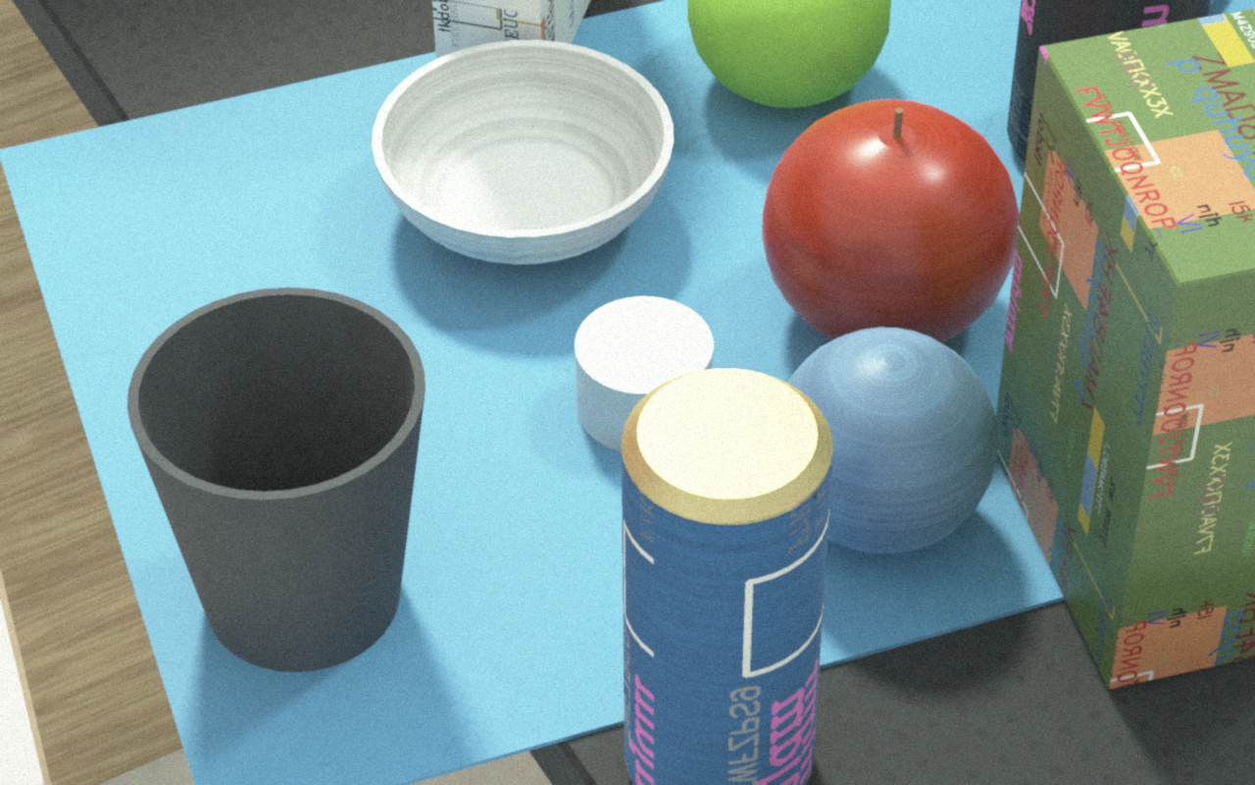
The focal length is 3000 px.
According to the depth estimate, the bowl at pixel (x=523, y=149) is 1022 mm from the camera.
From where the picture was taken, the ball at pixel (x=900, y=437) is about 851 mm away.
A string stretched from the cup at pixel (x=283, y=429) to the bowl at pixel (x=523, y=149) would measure 182 mm.
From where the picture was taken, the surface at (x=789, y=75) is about 1007 mm away.
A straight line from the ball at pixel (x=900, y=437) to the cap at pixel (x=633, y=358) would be 104 mm long.
